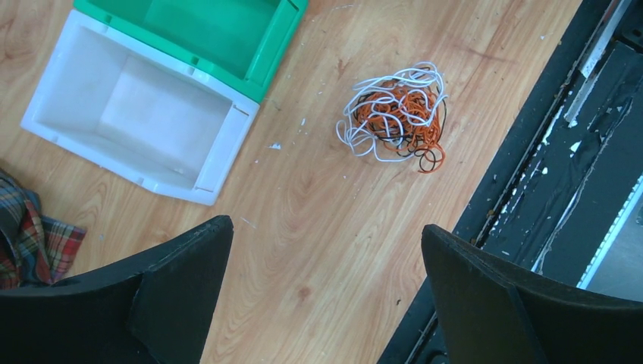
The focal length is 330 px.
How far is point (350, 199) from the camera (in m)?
0.38
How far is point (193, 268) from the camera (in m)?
0.11
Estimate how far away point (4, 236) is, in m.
0.34
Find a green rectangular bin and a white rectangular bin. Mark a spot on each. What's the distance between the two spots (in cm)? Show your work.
Green rectangular bin: at (228, 36), depth ~ 37.2 cm
White rectangular bin: at (137, 111), depth ~ 37.6 cm
Gap across the image ~ 13.7 cm
Depth gap = 37.6 - 37.2 = 0.4 cm
Straight-line distance = sqrt(gap across the image**2 + depth gap**2) = sqrt(13.7**2 + 0.4**2) = 13.7 cm
